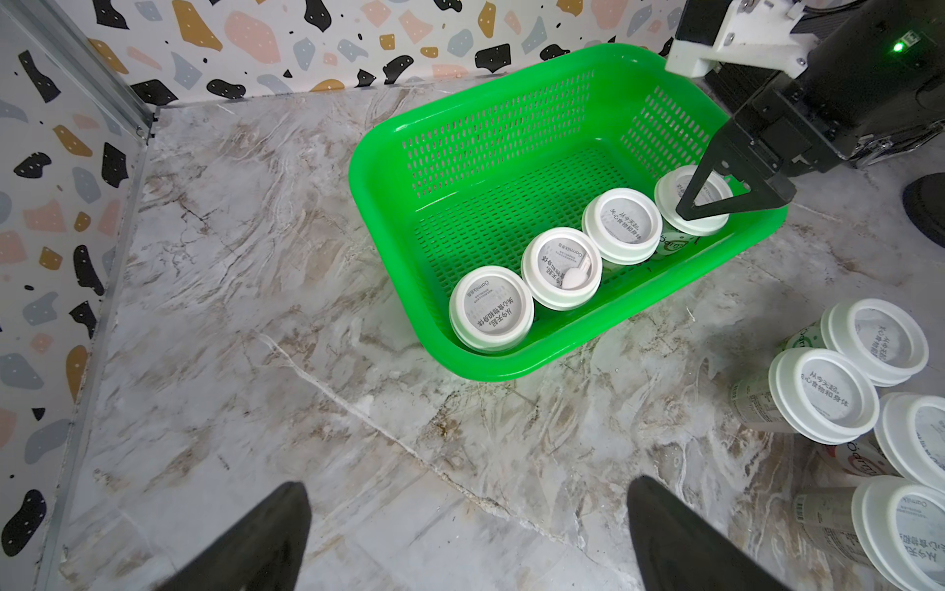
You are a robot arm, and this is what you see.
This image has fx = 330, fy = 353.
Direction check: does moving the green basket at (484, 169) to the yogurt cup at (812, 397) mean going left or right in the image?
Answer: Right.
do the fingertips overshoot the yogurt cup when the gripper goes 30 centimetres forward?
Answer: Yes.
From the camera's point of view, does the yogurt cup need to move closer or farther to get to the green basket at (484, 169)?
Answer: Farther.
